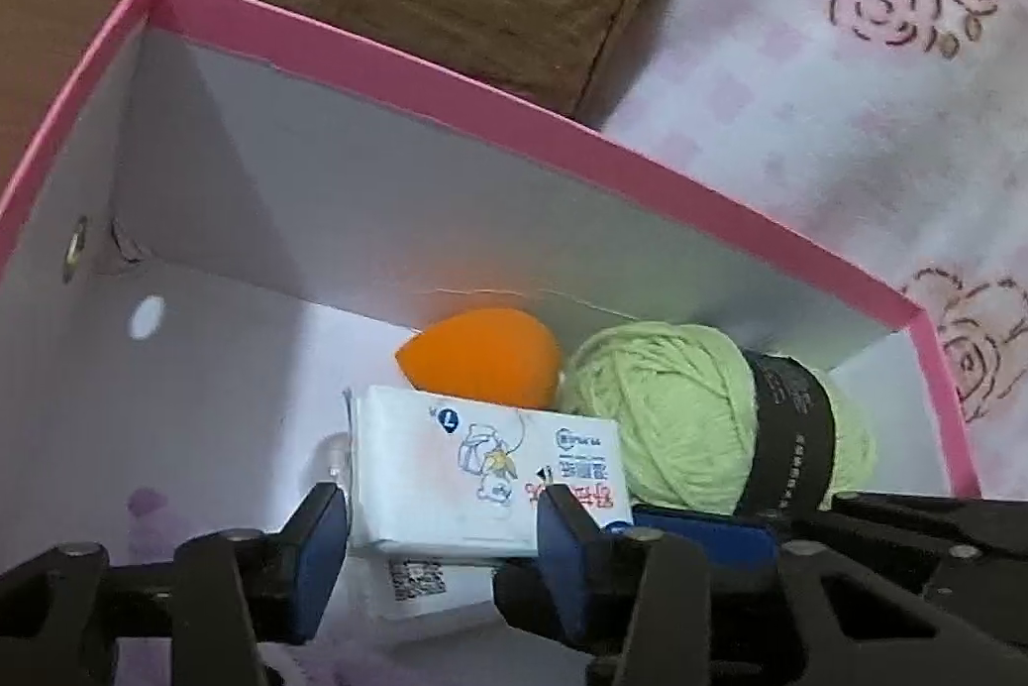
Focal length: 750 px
Query: how far away is the pink box at (x=527, y=114) from the orange sponge at (x=482, y=357)
(Unit: mm) Roughly is fine. Spell it out.
Result: Eighty-four millimetres
Query: Could you estimate how far the purple plush is from the camera in mm? Roughly is fine. Spell it out.
Result: One hundred ninety-five millimetres
Query: Which one is less deep in the scene, the white tissue pack or the orange sponge?
Result: The white tissue pack
Query: As seen in the photo, which lies farther from the camera: the green yarn ball or the pink box?
Result: The green yarn ball
Query: How far do you reckon the pink patterned pillow at (x=923, y=15) is from the white tissue pack at (x=477, y=481) in mm? Roughly is fine. Spell it out.
Result: Two hundred three millimetres
